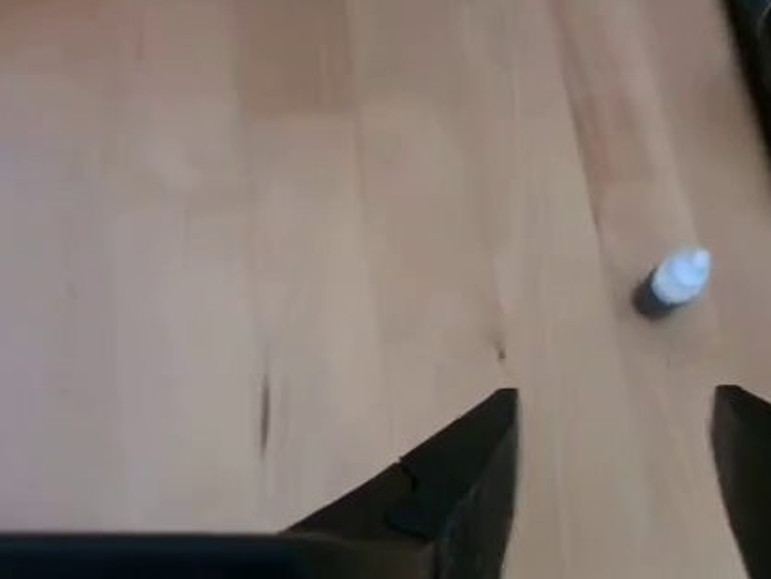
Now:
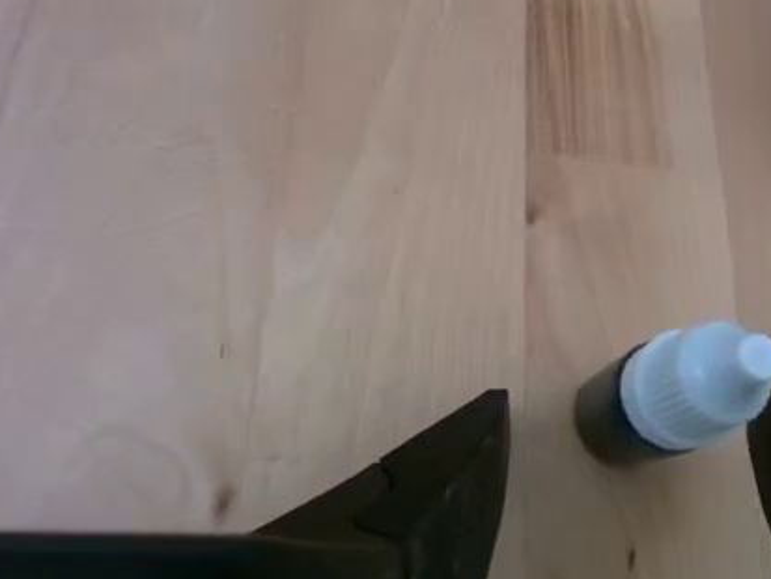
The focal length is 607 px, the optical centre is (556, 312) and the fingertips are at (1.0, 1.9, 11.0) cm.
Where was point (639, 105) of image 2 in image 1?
[634, 146]
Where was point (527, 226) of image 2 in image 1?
[594, 221]
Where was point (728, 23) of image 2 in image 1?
[673, 86]
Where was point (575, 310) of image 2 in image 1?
[623, 255]
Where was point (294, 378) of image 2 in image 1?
[515, 303]
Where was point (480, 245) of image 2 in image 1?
[576, 234]
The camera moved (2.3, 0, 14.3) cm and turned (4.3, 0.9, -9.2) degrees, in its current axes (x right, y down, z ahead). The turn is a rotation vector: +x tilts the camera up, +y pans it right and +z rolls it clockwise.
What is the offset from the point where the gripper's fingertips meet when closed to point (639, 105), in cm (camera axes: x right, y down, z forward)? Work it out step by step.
Same point in image 1: (634, 146)
Lens distortion: small
With the camera's turn undone = (634, 146) rotated by (-4.3, -0.9, 9.2) degrees = (645, 208)
Shift in y = 208 - 105 = 103 px
Pixels from centre = 208 - 312 = -104 px
Depth = (focal length × move down - pixels from centre × move ahead) / shift = (607 × 0 - (-104) × 14.3) / 103 = (0 - (-1487.2)) / 103 = 1487.2 / 103 = 14.4 cm
Right of the camera = (x - centre x) × depth / focal length = (639 - 556) × 14.4 / 607 = 2.0 cm
Down from the camera = (y - centre y) × depth / focal length = (105 - 312) × 14.4 / 607 = -4.9 cm
Offset = (right, down, depth) - fingertips = (2.0, -4.9, 14.4) - (1.0, 1.9, 11.0) = (1.0, -6.8, 3.4) cm
Between the fingers? no
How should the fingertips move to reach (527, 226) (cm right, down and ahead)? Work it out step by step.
Same point in image 1: (594, 221)
Lens distortion: small
With the camera's turn undone = (594, 221) rotated by (-4.3, -0.9, 9.2) degrees = (595, 273)
Shift in x = 595 - 527 = 68 px
Pixels from centre = 595 - 556 = 39 px
Depth = (focal length × move right - pixels from centre × move ahead) / shift = (607 × 2.3 - 39 × 14.3) / 68 = (1396.1 - 557.7) / 68 = 838.4 / 68 = 12.3 cm
Right of the camera = (x - centre x) × depth / focal length = (527 - 556) × 12.3 / 607 = -0.6 cm
Down from the camera = (y - centre y) × depth / focal length = (226 - 312) × 12.3 / 607 = -1.7 cm
Offset = (right, down, depth) - fingertips = (-0.6, -1.7, 12.3) - (1.0, 1.9, 11.0) = (-1.6, -3.6, 1.3) cm
Between the fingers? no
